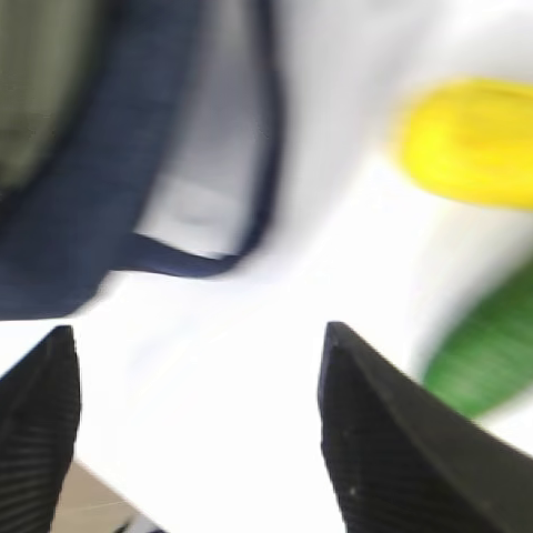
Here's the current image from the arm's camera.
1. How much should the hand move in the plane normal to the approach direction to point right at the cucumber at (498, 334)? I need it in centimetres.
Shift 12.2 cm right and 4.9 cm down.
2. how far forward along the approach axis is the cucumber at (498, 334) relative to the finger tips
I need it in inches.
Looks like 3.2 in.
